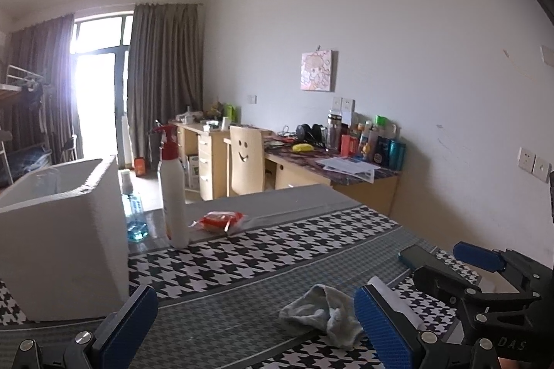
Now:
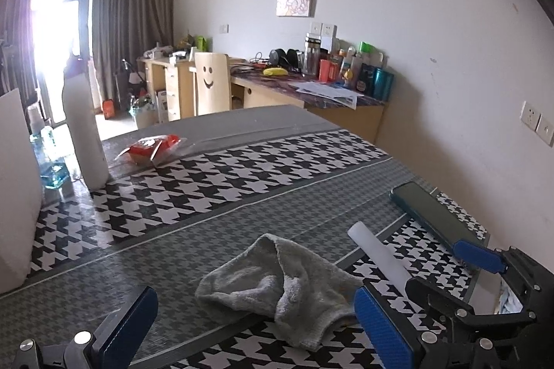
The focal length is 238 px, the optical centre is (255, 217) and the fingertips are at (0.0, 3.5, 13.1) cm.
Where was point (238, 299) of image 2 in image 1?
[307, 318]
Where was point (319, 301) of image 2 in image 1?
[351, 321]
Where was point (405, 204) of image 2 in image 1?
[409, 262]
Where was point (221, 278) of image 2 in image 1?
[292, 310]
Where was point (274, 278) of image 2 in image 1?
[323, 310]
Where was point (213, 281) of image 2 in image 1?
[287, 311]
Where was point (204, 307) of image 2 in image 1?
[284, 325]
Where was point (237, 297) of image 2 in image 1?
[306, 317]
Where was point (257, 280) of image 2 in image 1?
[313, 311]
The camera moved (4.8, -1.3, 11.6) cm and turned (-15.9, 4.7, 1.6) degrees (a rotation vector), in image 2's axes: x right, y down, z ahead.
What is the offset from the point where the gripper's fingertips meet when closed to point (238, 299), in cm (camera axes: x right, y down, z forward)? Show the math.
Same point in image 1: (307, 318)
Lens distortion: too large to triangulate
Estimated depth ≈ 14.5 cm
Right of the camera ≈ -1.0 cm
Down from the camera ≈ 5.2 cm
From the fingertips = (right, down, depth) − fingertips = (-1.0, 5.2, 14.5) − (0.0, 3.5, 13.1) = (-1.0, 1.7, 1.4) cm
Between the fingers? no
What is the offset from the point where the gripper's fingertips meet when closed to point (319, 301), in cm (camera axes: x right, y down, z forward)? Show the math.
Same point in image 1: (351, 321)
Lens distortion: too large to triangulate
Estimated depth ≈ 15.5 cm
Right of the camera ≈ 4.5 cm
Down from the camera ≈ 5.9 cm
From the fingertips = (right, down, depth) − fingertips = (4.5, 5.9, 15.5) − (0.0, 3.5, 13.1) = (4.5, 2.4, 2.4) cm
Between the fingers? no
